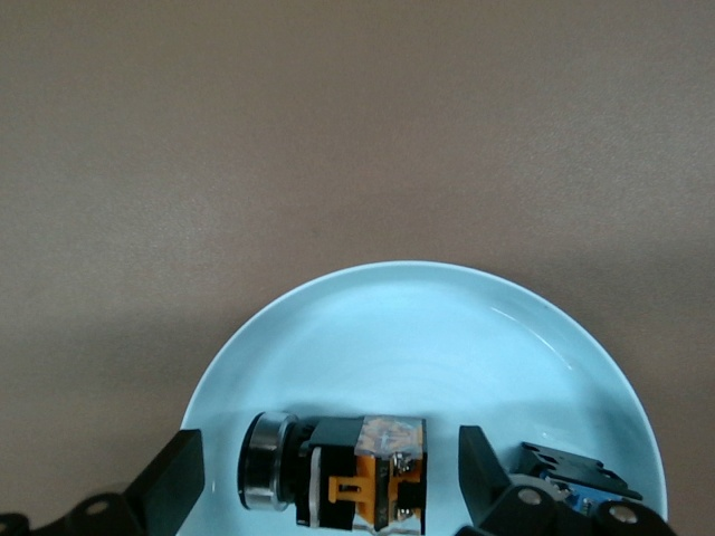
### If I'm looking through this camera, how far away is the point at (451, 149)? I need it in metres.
0.178 metres.

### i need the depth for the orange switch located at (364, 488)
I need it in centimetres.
14.4 centimetres.

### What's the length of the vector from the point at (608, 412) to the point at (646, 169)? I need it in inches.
3.8 inches.

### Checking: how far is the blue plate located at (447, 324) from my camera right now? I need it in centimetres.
17.4 centimetres.

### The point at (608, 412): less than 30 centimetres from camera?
Yes.

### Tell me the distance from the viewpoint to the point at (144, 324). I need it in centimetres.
19.2 centimetres.

